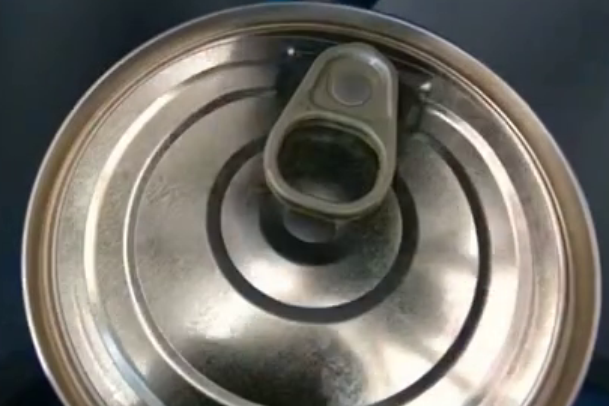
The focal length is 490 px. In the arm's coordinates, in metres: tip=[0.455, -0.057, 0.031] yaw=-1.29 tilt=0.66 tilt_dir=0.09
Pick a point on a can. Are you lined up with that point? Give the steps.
Can: at (310, 266)
Where the gripper would land if lowered vertically: (291, 326)
Gap right in the image: about -0.004 m
Gap up in the image: about 0.005 m
Image right, in the arm's axes = (cos(yaw), sin(yaw)) = (cos(-1.29), sin(-1.29)) = (0.277, -0.961)
Image up, in the arm's axes = (-sin(yaw), cos(yaw)) = (0.961, 0.277)
Move = gap right * image right + gap up * image up = -0.004 * (0.277, -0.961) + 0.005 * (0.961, 0.277) = (0.004, 0.005) m
New position = tip + move = (0.455, -0.057) + (0.004, 0.005) = (0.459, -0.052) m
Distance to move = sqrt(0.004^2 + 0.005^2) = 0.006 m
Lined up (within 0.02 m)? 0.006 < 0.02, so yes
